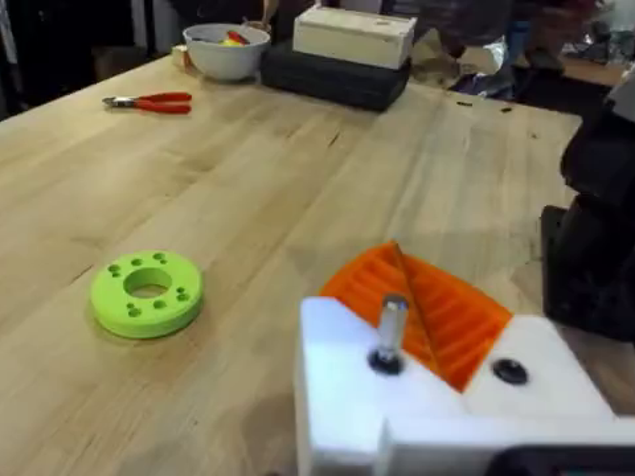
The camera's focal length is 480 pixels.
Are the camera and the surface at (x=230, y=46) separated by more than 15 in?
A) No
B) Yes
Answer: B)
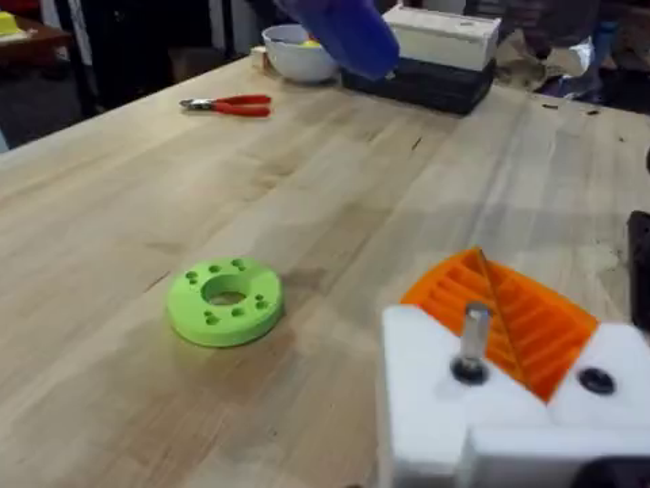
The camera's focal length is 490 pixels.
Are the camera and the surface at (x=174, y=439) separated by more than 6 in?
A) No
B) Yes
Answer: B)
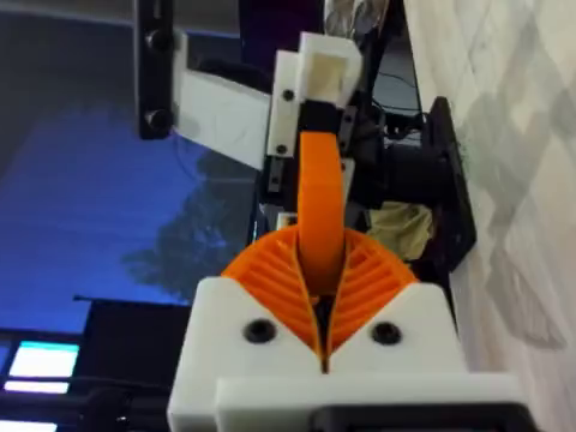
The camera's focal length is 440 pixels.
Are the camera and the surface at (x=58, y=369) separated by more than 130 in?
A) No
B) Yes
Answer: A)
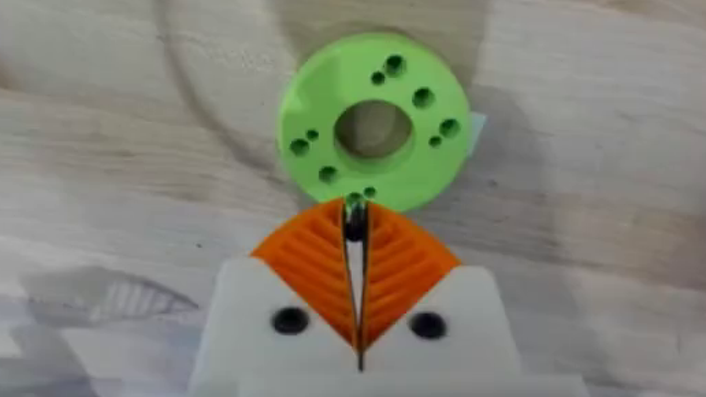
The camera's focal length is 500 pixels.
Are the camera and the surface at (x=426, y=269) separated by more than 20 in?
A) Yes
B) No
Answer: B)
